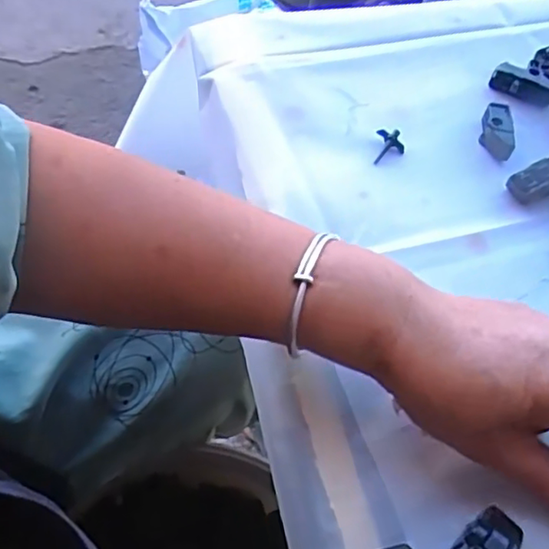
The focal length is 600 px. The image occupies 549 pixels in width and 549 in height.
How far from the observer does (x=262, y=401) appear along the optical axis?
13.06 inches

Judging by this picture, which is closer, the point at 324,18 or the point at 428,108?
the point at 428,108

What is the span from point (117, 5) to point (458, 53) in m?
1.01

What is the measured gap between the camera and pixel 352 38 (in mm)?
474

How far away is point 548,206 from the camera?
400 mm

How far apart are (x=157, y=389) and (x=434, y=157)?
24.6 centimetres

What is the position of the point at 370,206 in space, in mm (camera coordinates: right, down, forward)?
(61, -44, 384)

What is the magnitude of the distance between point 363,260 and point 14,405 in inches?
9.46

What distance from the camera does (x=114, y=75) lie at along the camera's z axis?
4.004 feet

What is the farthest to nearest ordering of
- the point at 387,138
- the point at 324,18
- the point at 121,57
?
1. the point at 121,57
2. the point at 324,18
3. the point at 387,138

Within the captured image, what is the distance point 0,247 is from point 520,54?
16.35 inches

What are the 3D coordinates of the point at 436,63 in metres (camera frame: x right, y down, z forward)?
(0.128, -0.167, 0.466)

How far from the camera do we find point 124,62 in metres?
1.21

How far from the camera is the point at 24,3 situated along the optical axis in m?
1.24

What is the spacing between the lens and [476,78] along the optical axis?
0.46 meters

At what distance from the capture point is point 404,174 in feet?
1.33

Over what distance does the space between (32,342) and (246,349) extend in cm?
15.7

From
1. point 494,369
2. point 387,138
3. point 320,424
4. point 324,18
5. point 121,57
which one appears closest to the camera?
point 494,369

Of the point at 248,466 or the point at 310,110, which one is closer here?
the point at 310,110

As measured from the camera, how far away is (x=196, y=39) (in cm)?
45.6

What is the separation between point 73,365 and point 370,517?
209mm

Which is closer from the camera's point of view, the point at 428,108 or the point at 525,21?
the point at 428,108

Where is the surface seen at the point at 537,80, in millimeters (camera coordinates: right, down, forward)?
(198, -146, 446)
